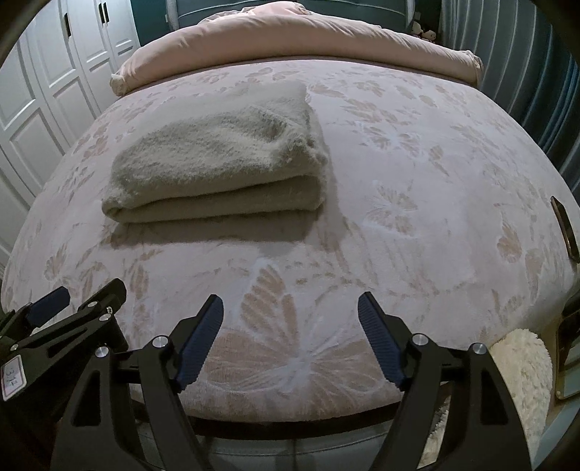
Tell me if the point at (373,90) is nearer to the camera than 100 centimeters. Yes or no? Yes.
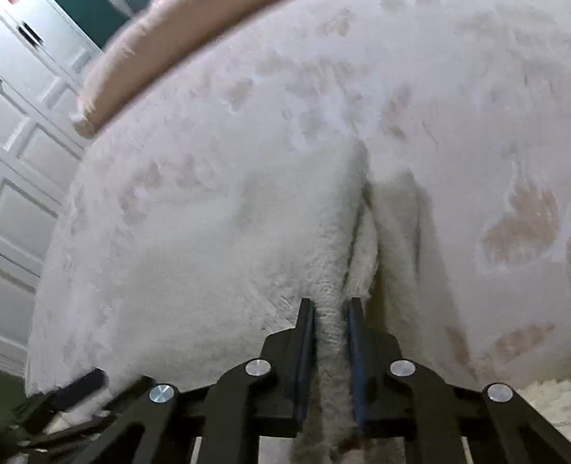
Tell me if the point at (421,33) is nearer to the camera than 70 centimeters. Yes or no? Yes.
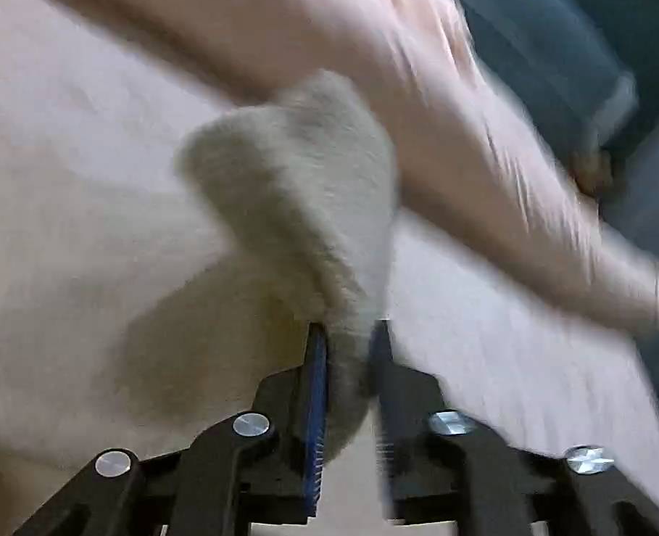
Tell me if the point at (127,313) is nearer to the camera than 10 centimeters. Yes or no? No.
